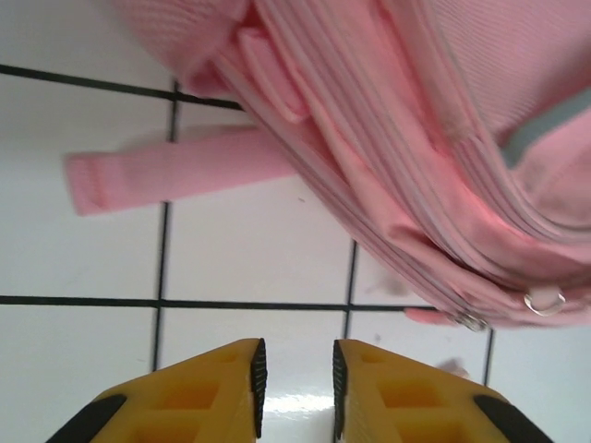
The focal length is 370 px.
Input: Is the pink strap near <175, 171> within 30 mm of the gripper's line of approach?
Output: No.
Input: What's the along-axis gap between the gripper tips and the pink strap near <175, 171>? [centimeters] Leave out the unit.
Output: 10
